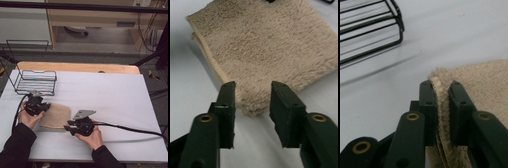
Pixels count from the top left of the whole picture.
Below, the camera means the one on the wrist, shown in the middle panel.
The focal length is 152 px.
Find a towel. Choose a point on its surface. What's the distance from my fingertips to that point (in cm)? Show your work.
Where the fingertips would meet: at (252, 95), depth: about 11.2 cm
Towel: at (267, 45), depth: about 16.6 cm
Forward = object depth - fingertip depth = 16.6 - 11.2 = 5.4 cm
Right of the fingertips: about 2.1 cm
Down from the fingertips: about -5.0 cm
Straight-line distance = sqrt(forward^2 + right^2 + down^2) = sqrt(5.4^2 + 2.1^2 + (-5.0)^2) = 7.7 cm
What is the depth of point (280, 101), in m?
0.082
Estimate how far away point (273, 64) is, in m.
0.153
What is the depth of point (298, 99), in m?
0.080
